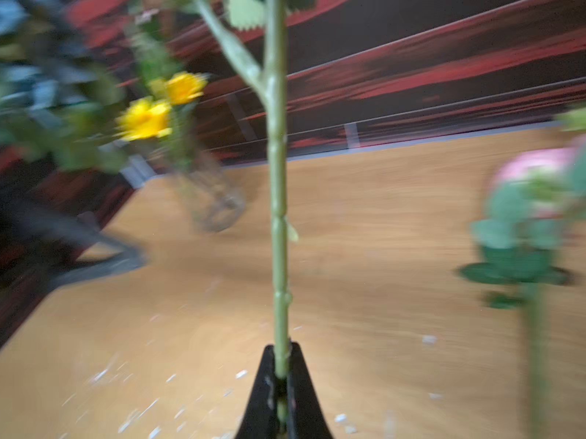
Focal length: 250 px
the spot at pixel <436, 186> range from camera ... 37.8 cm
measured depth of the spot at pixel <148, 399> ... 29.9 cm
depth of the spot at pixel <5, 42> ... 21.3 cm
the spot at pixel <10, 383> depth estimate ... 38.1 cm
sensor-to-spot at pixel <299, 327> distance ... 30.2 cm
depth reading for the spot at pixel <566, 153> ... 28.0 cm
